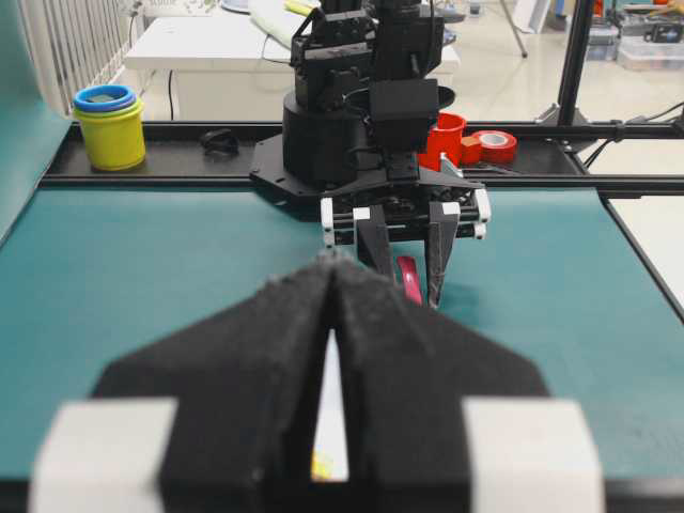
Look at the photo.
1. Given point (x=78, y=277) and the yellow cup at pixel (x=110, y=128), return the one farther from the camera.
The yellow cup at pixel (x=110, y=128) is deeper.
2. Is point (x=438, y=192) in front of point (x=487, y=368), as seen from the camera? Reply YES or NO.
NO
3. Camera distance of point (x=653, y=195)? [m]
Looks like 0.825 m.
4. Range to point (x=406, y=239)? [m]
0.570 m, roughly.
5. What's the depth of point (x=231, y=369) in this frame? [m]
Its depth is about 0.066 m.
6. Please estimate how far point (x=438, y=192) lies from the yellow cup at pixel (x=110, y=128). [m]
roughly 0.427 m
